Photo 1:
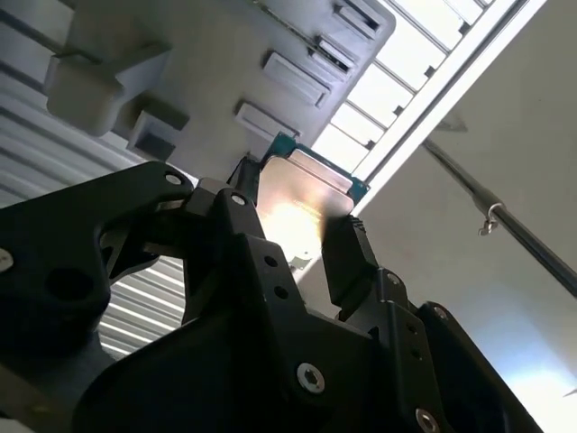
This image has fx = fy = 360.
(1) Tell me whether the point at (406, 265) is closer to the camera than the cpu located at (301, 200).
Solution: No
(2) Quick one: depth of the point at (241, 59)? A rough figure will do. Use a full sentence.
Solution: By my estimate, the point at (241, 59) is 295mm from the camera.
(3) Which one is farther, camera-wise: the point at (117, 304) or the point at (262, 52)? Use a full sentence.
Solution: Depth comparison of the point at (117, 304) and the point at (262, 52): the farther is the point at (117, 304).
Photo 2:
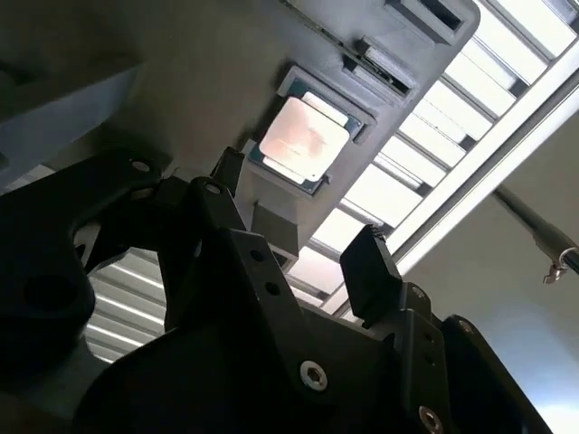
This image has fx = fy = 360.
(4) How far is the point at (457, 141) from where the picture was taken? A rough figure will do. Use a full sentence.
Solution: The point at (457, 141) is at a depth of 229mm.
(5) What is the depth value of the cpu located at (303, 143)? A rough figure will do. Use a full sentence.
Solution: By my estimate, the cpu located at (303, 143) is 206mm from the camera.
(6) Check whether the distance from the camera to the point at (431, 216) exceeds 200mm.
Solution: Yes
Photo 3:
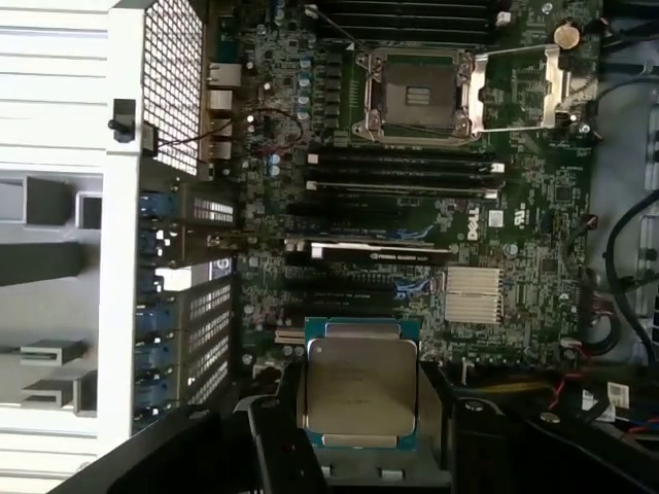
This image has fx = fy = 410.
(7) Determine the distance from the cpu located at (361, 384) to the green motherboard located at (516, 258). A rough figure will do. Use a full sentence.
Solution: The cpu located at (361, 384) and the green motherboard located at (516, 258) sit about 225mm from each other.
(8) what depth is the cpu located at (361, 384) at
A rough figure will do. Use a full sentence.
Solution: The z-distance from the camera to the cpu located at (361, 384) is 159mm.
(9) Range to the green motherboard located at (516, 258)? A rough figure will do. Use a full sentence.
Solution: Looking through the camera, the green motherboard located at (516, 258) is about 330mm away.
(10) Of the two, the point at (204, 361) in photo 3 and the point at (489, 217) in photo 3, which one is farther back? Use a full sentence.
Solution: Comparing the point at (489, 217) in photo 3 and the point at (204, 361) in photo 3, the more distant object is the point at (489, 217) in photo 3.
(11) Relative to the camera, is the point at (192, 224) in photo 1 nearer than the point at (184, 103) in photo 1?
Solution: Yes
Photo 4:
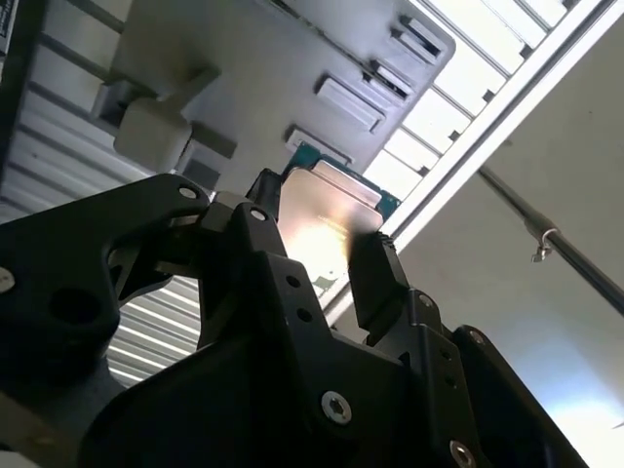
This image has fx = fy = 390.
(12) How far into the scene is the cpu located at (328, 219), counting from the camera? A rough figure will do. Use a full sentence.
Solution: The cpu located at (328, 219) appears at a camera distance of 147mm.
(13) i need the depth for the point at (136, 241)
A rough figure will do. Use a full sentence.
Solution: By my estimate, the point at (136, 241) is 86mm from the camera.
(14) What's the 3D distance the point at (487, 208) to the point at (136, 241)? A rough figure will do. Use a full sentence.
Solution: The distance from the point at (487, 208) to the point at (136, 241) is 1392mm.
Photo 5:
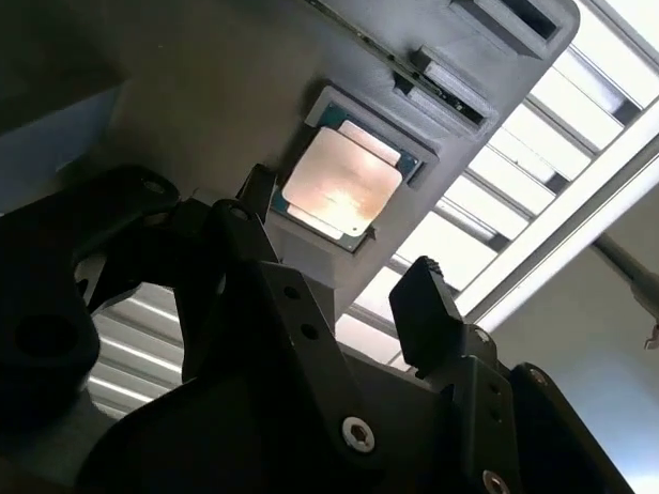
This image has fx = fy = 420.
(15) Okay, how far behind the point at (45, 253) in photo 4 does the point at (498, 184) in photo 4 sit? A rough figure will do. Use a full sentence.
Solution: From the camera, the point at (498, 184) in photo 4 is more distant than the point at (45, 253) in photo 4 by 549mm.
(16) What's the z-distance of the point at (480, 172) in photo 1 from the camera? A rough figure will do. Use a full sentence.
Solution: Measured from the camera, the point at (480, 172) in photo 1 is 1267mm away.
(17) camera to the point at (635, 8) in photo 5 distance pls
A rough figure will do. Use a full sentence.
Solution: The camera sees the point at (635, 8) in photo 5 at a depth of 167mm.
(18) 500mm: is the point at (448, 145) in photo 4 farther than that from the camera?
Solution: No
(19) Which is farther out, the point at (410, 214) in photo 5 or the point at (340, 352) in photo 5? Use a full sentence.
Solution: Of the pair the point at (410, 214) in photo 5 and the point at (340, 352) in photo 5, the one farther out is the point at (410, 214) in photo 5.
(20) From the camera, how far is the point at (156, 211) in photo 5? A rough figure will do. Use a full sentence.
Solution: The distance between the lens and the point at (156, 211) in photo 5 is 102mm.
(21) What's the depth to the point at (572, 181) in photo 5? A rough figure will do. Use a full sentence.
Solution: The distance between the lens and the point at (572, 181) in photo 5 is 206mm.
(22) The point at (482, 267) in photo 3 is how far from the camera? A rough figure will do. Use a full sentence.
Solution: The camera is separated from the point at (482, 267) in photo 3 by 331mm.
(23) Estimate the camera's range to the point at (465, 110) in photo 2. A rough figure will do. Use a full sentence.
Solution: By my estimate, the point at (465, 110) in photo 2 is 219mm from the camera.
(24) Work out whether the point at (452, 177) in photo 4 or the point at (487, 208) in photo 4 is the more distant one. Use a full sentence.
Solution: Of the point at (452, 177) in photo 4 and the point at (487, 208) in photo 4, the more remote from the camera is the point at (487, 208) in photo 4.
